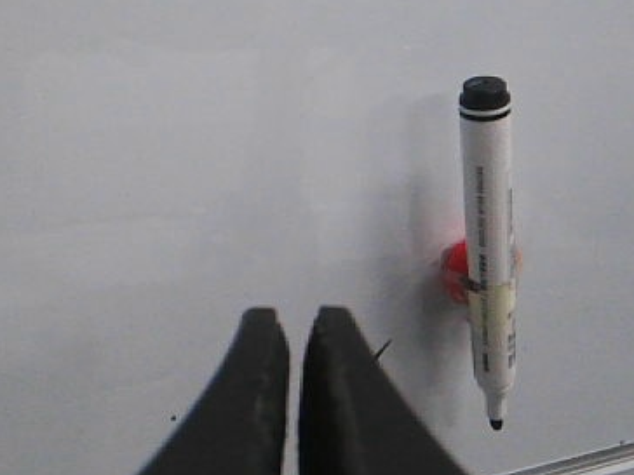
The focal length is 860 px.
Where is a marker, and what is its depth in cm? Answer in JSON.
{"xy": [483, 103], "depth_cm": 24.4}
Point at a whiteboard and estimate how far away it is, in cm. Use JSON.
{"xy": [119, 25], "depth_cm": 22.5}
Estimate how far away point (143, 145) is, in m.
0.239
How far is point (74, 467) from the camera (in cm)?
27.0
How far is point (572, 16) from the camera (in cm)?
27.8
